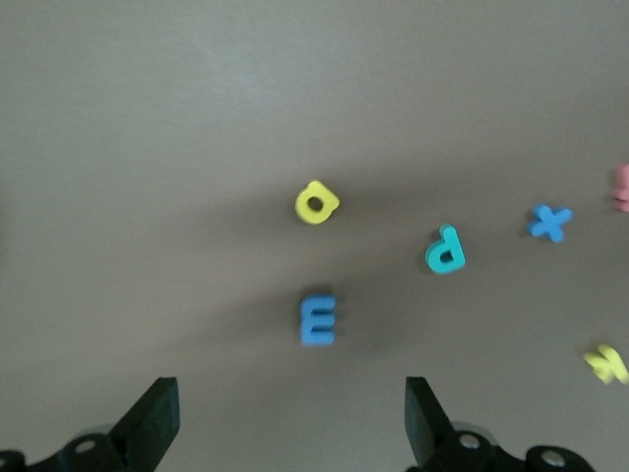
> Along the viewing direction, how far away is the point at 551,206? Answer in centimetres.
27.2 centimeters.
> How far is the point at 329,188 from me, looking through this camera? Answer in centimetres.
25.9 centimeters.
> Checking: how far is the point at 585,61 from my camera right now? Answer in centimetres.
24.7 centimeters.
